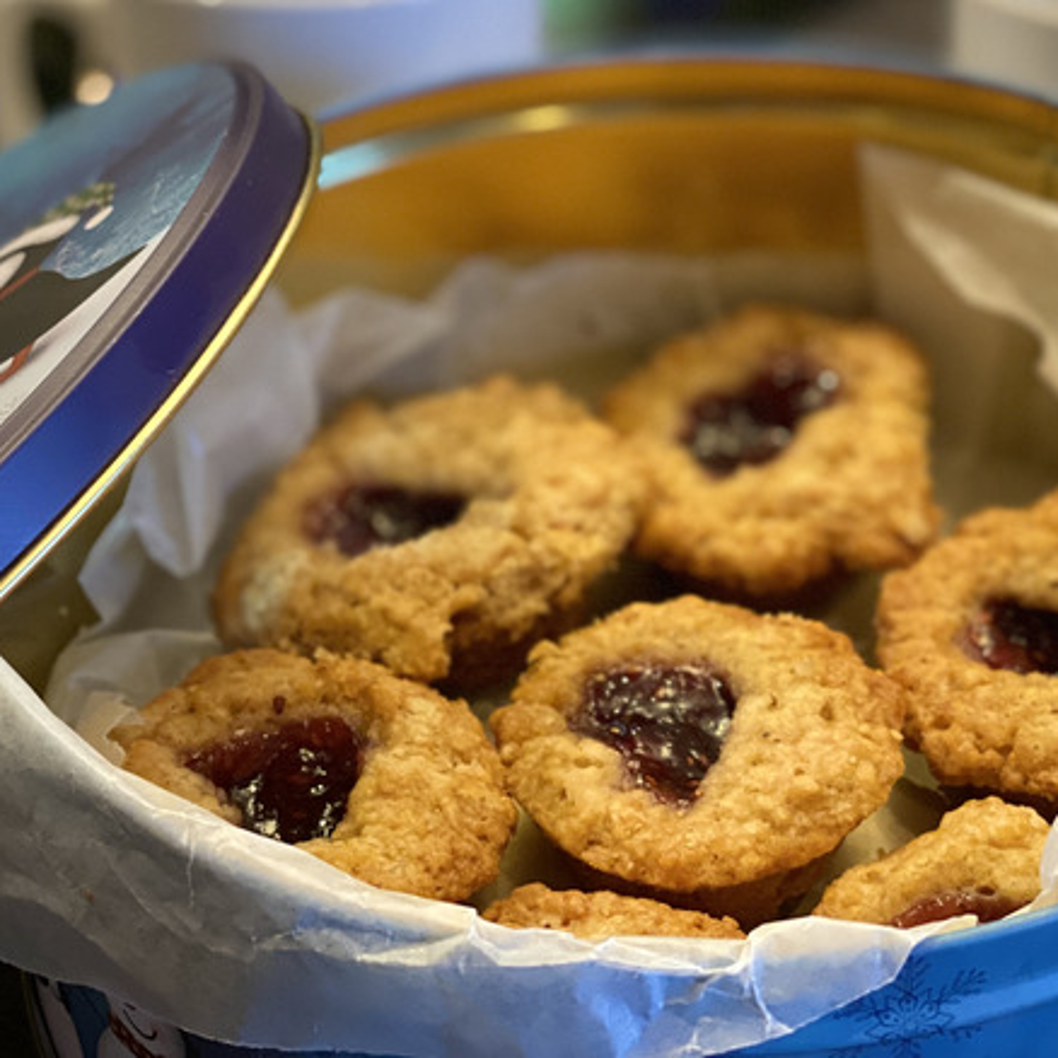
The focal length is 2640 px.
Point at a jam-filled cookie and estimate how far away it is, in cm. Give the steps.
Location: (436, 532)
Endpoints: (213, 605), (638, 469)
Span in pixels = √((638 - 213)² + (605 - 469)²) = 446 px
Physical span ≈ 6.9 cm
Depth = focal length · physical span / span in pixels = 2640 · 6.9 / 446 = 40.8 cm
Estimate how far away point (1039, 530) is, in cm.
39.7
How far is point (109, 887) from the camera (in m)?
0.314
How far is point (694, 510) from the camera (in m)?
0.411
